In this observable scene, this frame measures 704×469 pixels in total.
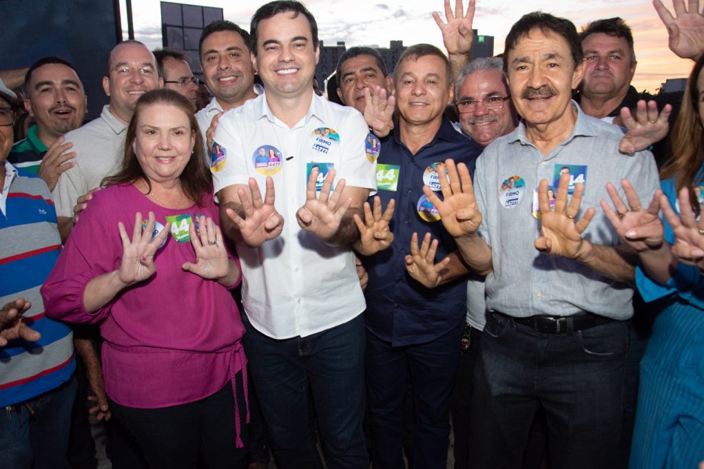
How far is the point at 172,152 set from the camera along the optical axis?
7.07 feet

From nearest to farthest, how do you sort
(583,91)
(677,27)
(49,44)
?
(677,27), (583,91), (49,44)

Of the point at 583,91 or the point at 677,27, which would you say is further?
the point at 583,91

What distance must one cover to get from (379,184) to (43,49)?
4.95 m

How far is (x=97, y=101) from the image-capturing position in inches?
231

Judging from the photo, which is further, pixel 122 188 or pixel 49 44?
pixel 49 44

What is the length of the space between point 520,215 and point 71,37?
567 cm

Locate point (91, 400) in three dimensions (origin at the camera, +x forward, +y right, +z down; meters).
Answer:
(2.61, -1.45, 0.92)

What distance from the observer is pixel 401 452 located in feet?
9.11

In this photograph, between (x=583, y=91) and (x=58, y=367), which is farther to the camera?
(x=583, y=91)

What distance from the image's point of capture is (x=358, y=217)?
7.03ft

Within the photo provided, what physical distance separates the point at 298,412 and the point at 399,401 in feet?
2.12

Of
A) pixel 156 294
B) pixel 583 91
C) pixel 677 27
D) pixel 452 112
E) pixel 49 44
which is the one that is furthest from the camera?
pixel 49 44

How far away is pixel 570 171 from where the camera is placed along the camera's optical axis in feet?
6.61

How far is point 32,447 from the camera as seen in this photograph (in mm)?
2205

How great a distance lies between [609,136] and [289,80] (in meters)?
1.43

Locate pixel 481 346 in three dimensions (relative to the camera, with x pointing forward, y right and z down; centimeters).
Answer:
(229, 63, 55)

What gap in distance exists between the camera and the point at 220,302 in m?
2.20

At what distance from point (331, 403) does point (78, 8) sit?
560 cm

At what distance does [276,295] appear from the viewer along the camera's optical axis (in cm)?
222

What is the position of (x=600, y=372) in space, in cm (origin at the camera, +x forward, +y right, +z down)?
(197, 104, 58)

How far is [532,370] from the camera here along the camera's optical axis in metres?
2.05

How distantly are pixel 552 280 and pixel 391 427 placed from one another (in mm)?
1302
